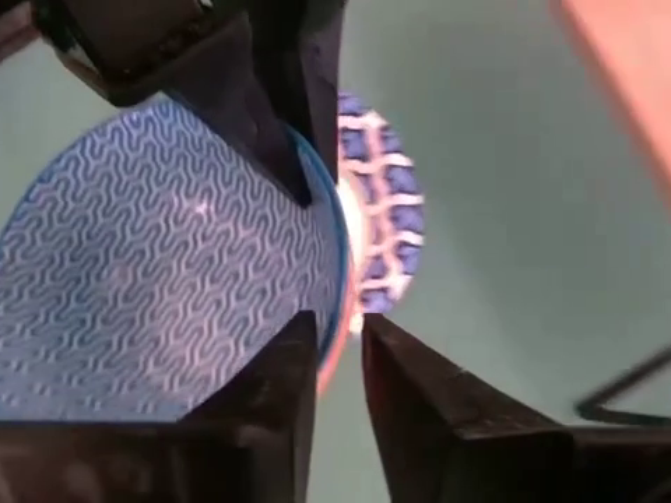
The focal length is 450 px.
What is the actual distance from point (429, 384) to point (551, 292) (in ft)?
1.012

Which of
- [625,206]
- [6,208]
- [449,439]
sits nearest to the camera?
[449,439]

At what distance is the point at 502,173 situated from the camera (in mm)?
358

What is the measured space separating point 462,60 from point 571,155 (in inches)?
4.60

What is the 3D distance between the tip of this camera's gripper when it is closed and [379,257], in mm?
168

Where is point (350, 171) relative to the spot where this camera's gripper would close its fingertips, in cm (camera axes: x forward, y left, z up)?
(17.8, -0.7, 7.0)

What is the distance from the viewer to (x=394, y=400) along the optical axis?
0.078m

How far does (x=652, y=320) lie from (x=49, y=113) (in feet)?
1.504

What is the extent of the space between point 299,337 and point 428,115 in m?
0.305

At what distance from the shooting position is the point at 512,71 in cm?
38.9

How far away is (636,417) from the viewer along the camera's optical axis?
336 millimetres

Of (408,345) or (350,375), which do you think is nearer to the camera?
(408,345)

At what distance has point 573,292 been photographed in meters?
0.348

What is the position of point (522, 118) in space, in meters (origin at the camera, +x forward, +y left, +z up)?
(0.378, -0.150, 0.108)

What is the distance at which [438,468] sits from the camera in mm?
62

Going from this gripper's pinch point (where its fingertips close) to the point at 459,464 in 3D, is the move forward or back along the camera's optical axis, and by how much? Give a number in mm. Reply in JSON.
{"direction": "back", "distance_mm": 54}

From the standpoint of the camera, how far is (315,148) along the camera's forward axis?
0.123m

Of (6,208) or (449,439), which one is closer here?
(449,439)

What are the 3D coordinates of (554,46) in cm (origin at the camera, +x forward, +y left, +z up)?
(41.1, -19.0, 17.9)

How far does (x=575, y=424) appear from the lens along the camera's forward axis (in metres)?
0.322

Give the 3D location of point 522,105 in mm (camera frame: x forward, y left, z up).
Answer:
(382, -151, 119)

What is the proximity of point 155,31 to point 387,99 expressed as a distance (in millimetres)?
277

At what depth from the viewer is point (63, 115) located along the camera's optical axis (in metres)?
0.287

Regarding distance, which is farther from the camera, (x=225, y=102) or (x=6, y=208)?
(x=6, y=208)

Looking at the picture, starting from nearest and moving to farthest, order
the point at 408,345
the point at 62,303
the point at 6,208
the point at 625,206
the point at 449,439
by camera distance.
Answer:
the point at 449,439 < the point at 408,345 < the point at 62,303 < the point at 6,208 < the point at 625,206

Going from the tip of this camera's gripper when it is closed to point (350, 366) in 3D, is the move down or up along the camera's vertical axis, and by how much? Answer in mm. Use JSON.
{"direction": "down", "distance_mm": 55}
